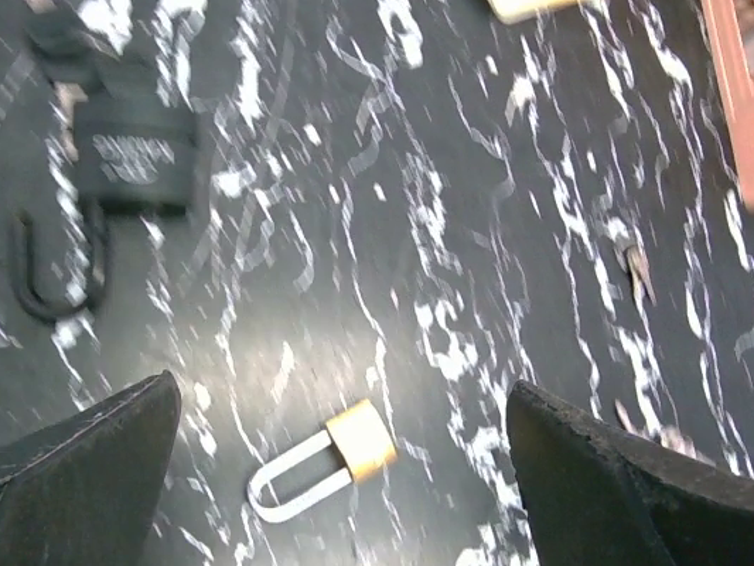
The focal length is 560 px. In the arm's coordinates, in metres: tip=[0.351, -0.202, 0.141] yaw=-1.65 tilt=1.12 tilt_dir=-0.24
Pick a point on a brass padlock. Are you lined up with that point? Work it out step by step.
Brass padlock: pixel (360, 433)
Spot straight below the gripper: (259, 416)
Offset right in the image ≈ 0.047 m
Offset up in the image ≈ -0.007 m
Image right, in the arm's axes = (cos(yaw), sin(yaw)) = (cos(-1.65), sin(-1.65)) = (-0.079, -0.997)
Image up, in the arm's axes = (-sin(yaw), cos(yaw)) = (0.997, -0.079)
Move = offset right × image right + offset up × image up = 0.047 × (-0.079, -0.997) + (-0.007) × (0.997, -0.079) = (-0.011, -0.046) m
Target = tip + move = (0.351, -0.202) + (-0.011, -0.046) = (0.340, -0.248) m
Length of the move = √((-0.011)² + (-0.046)²) = 0.047 m
Lined up (within 0.02 m)? 0.047 ≥ 0.02, so no
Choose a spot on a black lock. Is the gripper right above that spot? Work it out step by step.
Black lock: pixel (133, 140)
Spot straight below the gripper: (259, 416)
Offset right in the image ≈ -0.066 m
Offset up in the image ≈ 0.120 m
Image right, in the arm's axes = (cos(yaw), sin(yaw)) = (cos(-1.65), sin(-1.65)) = (-0.079, -0.997)
Image up, in the arm's axes = (-sin(yaw), cos(yaw)) = (0.997, -0.079)
Move = offset right × image right + offset up × image up = -0.066 × (-0.079, -0.997) + 0.120 × (0.997, -0.079) = (0.125, 0.056) m
Target = tip + move = (0.351, -0.202) + (0.125, 0.056) = (0.476, -0.146) m
Length of the move = √(0.125² + 0.056²) = 0.137 m
Lined up (within 0.02 m)? 0.137 ≥ 0.02, so no
